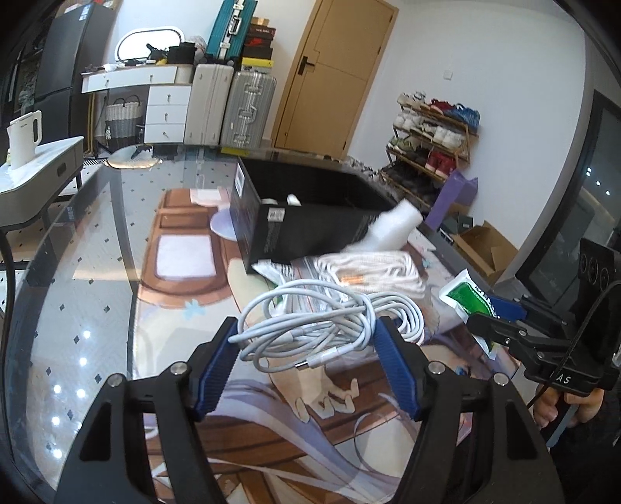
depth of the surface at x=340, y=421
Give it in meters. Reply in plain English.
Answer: The camera sees the surface at x=340, y=421 at a depth of 0.131 m.
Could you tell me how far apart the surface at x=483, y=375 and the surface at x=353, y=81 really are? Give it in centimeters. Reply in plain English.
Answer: The segment joining the surface at x=483, y=375 and the surface at x=353, y=81 has a length of 278.6 cm.
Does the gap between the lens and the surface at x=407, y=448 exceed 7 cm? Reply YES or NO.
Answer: YES
